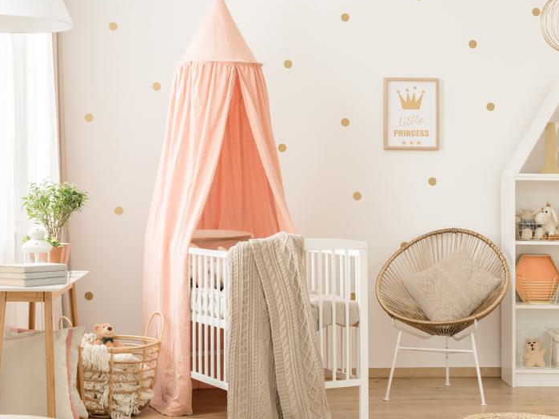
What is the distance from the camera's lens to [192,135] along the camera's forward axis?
10.7 ft

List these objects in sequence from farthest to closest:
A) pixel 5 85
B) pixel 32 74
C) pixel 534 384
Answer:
pixel 534 384 > pixel 32 74 > pixel 5 85

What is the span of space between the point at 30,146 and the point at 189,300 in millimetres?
1002

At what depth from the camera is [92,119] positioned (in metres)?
3.74

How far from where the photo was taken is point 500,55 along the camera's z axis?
388 cm

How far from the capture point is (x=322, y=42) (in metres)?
3.83

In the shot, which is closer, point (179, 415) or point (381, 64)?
point (179, 415)

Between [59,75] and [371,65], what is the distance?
69.0 inches

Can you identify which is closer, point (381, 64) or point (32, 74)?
point (32, 74)

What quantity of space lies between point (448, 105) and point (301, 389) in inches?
78.2

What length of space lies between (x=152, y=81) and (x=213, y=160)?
2.76ft

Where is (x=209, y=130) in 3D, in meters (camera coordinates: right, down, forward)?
(-0.34, -0.38, 3.23)

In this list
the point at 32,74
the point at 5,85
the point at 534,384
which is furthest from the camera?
the point at 534,384

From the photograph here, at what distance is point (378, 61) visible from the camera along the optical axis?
3.85 meters

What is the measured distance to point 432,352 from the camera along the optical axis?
3716 mm

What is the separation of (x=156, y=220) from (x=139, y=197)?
45 centimetres

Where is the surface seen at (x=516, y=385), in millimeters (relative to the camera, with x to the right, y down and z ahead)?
(1299, 963, 3617)

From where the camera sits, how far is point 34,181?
2980mm

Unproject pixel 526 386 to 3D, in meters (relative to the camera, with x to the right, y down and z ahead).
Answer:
(1.35, 0.97, 3.61)

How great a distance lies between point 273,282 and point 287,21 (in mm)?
1754

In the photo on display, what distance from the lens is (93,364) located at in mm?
2970

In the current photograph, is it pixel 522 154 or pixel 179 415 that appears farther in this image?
pixel 522 154

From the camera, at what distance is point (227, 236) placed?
355 cm
